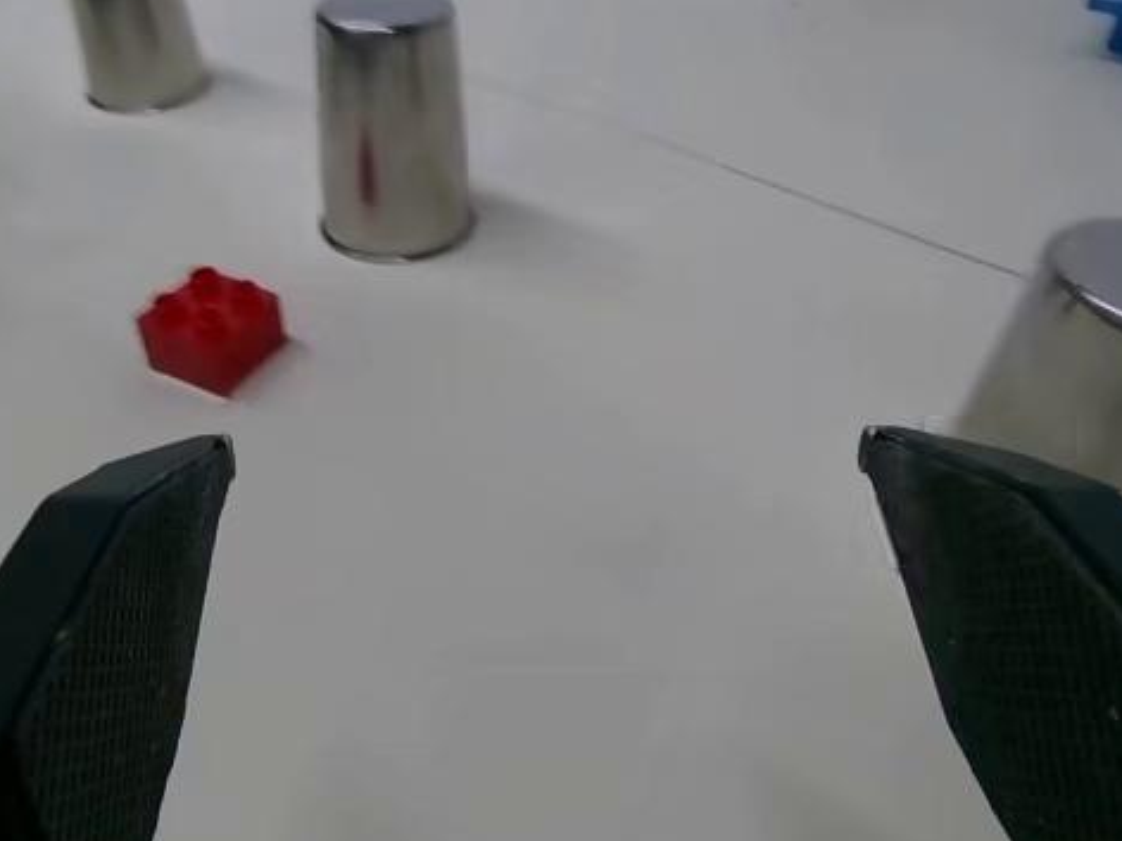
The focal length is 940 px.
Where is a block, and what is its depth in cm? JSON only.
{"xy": [207, 331], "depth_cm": 25.8}
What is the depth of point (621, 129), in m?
0.398
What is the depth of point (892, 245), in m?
0.326
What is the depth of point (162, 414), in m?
0.261
